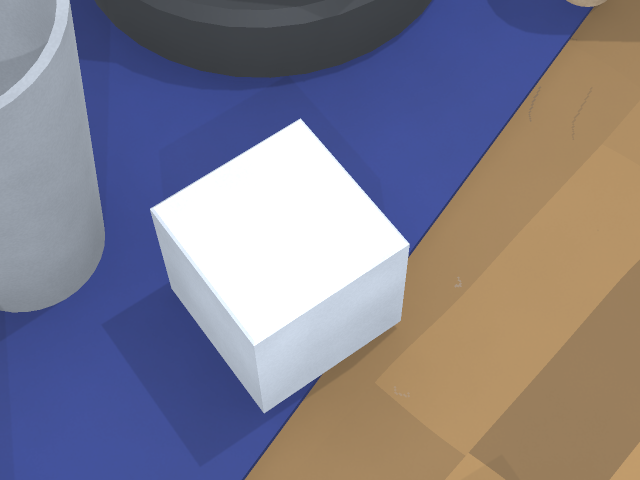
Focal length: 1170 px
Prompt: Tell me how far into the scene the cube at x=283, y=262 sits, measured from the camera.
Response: approximately 31.7 cm

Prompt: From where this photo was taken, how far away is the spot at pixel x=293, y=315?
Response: approximately 31.0 cm

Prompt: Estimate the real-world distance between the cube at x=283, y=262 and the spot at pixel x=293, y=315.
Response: approximately 1.6 cm

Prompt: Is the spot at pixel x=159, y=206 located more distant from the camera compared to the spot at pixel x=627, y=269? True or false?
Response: false

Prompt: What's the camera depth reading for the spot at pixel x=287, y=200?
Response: approximately 32.7 cm

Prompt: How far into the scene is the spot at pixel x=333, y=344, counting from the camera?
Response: approximately 34.3 cm

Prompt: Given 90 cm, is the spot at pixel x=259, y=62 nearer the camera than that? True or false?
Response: true

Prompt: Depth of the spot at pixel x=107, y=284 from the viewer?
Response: approximately 37.3 cm

